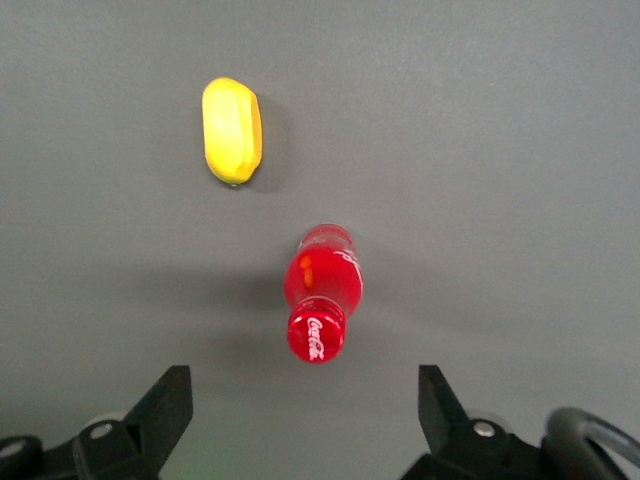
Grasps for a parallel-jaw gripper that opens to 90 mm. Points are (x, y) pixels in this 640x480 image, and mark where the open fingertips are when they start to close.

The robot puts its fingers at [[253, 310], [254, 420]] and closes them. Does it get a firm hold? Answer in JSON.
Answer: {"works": false, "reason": "misses"}

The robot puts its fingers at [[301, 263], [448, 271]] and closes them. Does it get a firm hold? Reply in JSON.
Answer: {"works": false, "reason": "slips"}

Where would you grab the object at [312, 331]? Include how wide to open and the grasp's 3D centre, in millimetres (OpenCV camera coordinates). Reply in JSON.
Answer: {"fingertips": [[270, 308], [364, 313]], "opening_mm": 46, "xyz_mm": [-3, 35, 190]}

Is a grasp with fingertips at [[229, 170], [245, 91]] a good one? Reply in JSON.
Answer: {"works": false, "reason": "too_narrow"}

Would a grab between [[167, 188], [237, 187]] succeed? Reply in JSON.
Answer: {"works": false, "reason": "finger_hits_object"}

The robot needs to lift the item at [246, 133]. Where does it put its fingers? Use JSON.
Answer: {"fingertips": [[200, 134], [273, 133]]}

